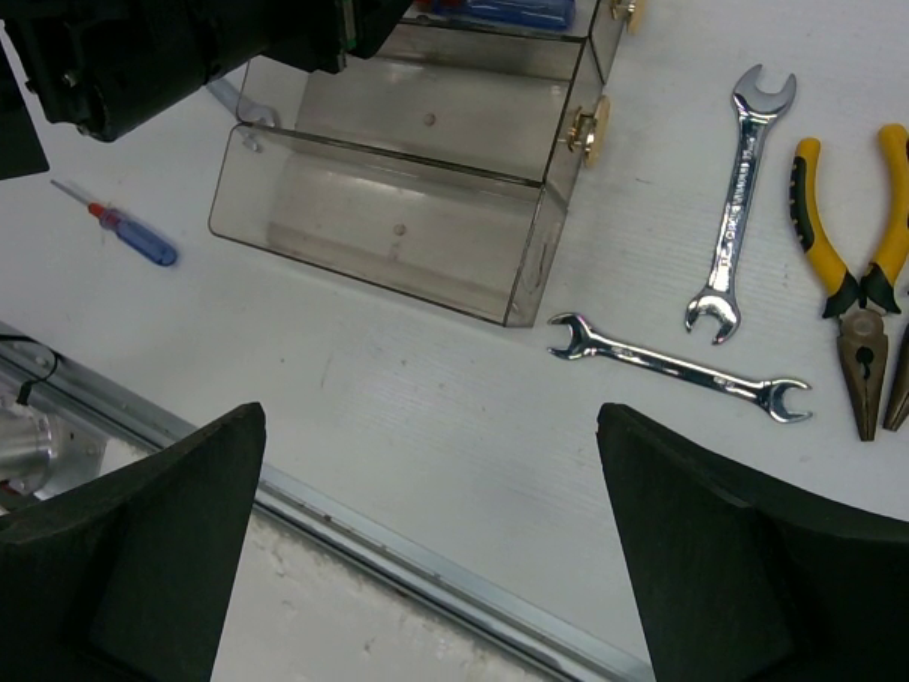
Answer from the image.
Operator: Where would you grab the blue-handled screwdriver @ (x=135, y=235), its right or left side, to pull it in toward the middle of the image?
Robot: Right
Operator: Comparing closeness to the camera, which of these claims is accurate: the blue-handled screwdriver @ (x=135, y=235) is nearer or the pliers @ (x=864, y=343) is nearer?
Robot: The pliers is nearer
Operator: Is it wrong to say the blue-handled screwdriver @ (x=135, y=235) isn't to the right of the wrench @ (x=761, y=110)?
Robot: No
Operator: Suppose the gripper picks items starting from the bottom of the frame and working up. Which of the wrench @ (x=761, y=110) or the pliers @ (x=864, y=343) does it pick second?
Robot: The wrench
Operator: Relative to the blue-handled screwdriver @ (x=135, y=235), does the wrench @ (x=761, y=110) belong to the background or the foreground of the shot?
Robot: The foreground
Operator: If this image were a map with north pointing down, which of the wrench @ (x=761, y=110) or the blue-handled screwdriver @ (x=135, y=235) would lie further north?
Robot: The blue-handled screwdriver
